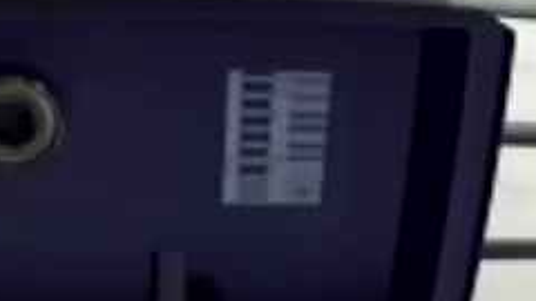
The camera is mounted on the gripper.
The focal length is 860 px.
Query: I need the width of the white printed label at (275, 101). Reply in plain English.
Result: About 1.4 inches, judging by the image.
